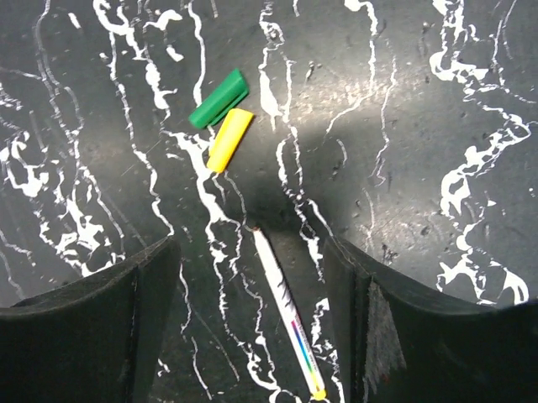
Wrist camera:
(1) Rotating the picture 90 degrees counterclockwise, which would sit farther left, the white pen near (273, 273) or the small green pen cap near (232, 90)?
Solution: The small green pen cap
(2) If you cropped rows off the bottom of the photo one at a time, which of the yellow cap near (238, 119) or the white pen near (273, 273) would disappear first?
Solution: The white pen
